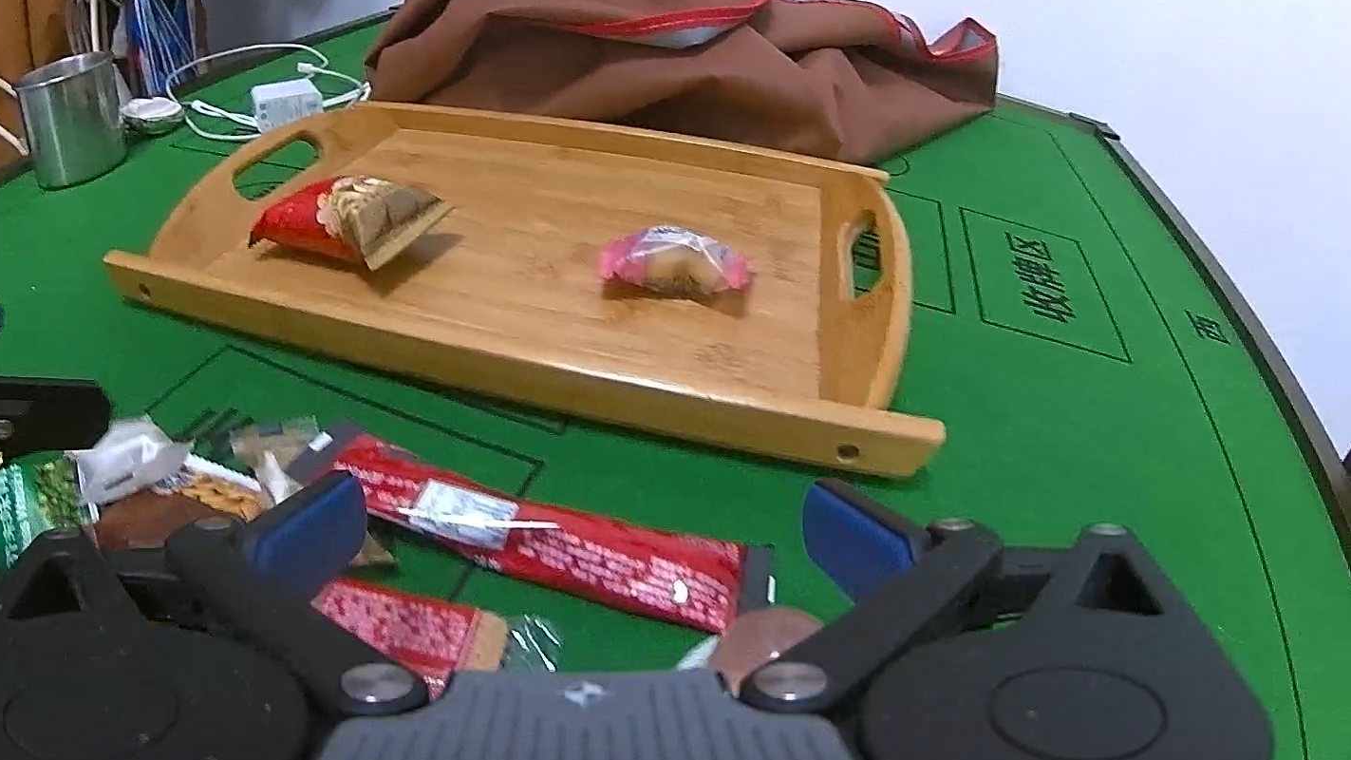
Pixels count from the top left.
the pink wrapped candy is the destination; in depth from the camera, the long red bar goes farther
Along the camera's depth axis, the pink wrapped candy relative to the green packet at pixel column 17, row 511 is farther.
To place the red nut packet at pixel column 349, row 217 at the green packet at pixel column 17, row 511, the robot would have to move it horizontally to the left in the image.
